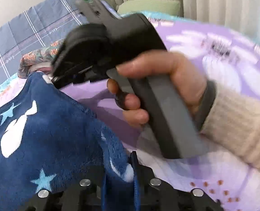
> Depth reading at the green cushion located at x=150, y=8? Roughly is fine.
0.79m
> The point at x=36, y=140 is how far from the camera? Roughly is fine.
0.12m
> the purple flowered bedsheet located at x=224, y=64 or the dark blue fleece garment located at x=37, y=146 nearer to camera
the dark blue fleece garment
